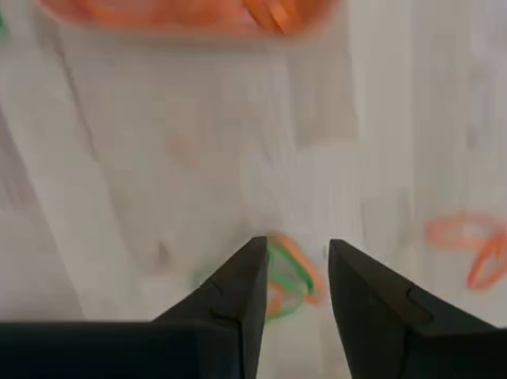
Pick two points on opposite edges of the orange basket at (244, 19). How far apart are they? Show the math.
True span ≈ 17.0 cm
Opposite edges: (55, 19), (325, 19)
Span in pixels = 325 - 55 = 270 px
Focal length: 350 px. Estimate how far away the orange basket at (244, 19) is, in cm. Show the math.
Depth = focal length * true span / span in pixels = 350 * 17.0 / 270 = 22.0 cm
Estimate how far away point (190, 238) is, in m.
0.264
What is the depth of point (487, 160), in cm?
28.8
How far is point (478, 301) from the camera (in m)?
0.332
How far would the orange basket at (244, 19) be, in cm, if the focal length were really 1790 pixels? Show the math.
Depth = focal length * true span / span in pixels = 1790 * 17.0 / 270 = 112.7 cm
